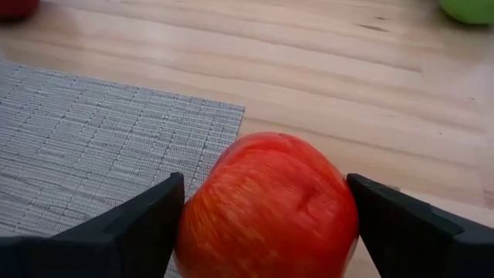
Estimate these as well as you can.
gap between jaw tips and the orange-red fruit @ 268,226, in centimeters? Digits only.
3.6
